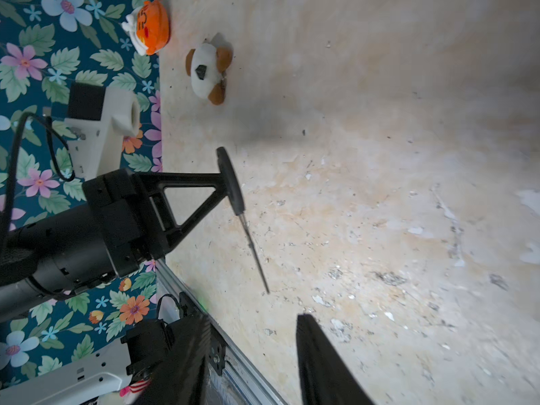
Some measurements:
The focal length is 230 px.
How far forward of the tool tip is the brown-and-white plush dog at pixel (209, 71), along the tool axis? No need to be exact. 32 centimetres
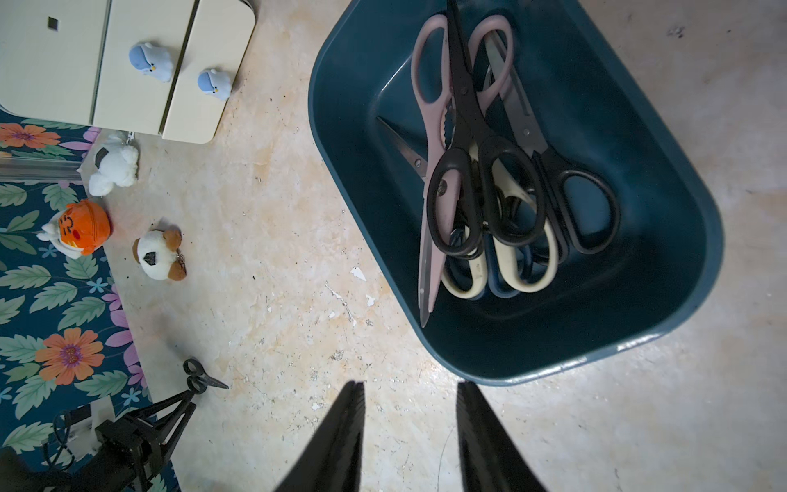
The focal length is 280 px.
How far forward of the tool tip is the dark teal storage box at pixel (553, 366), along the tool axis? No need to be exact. 4 centimetres
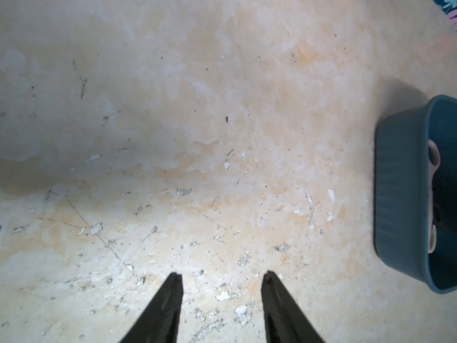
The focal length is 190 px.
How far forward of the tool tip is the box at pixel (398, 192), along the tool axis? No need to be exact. 16 centimetres
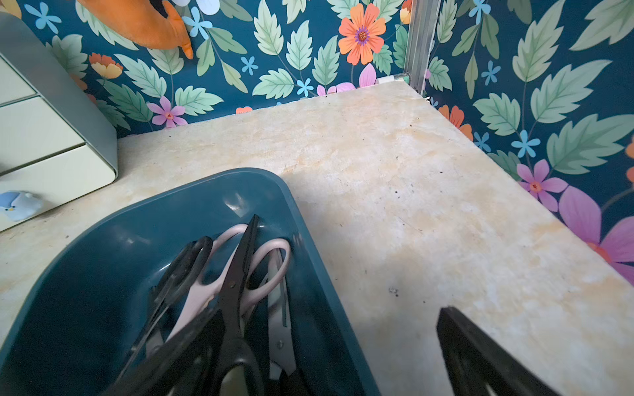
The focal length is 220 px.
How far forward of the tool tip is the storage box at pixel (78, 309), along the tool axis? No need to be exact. 4 centimetres
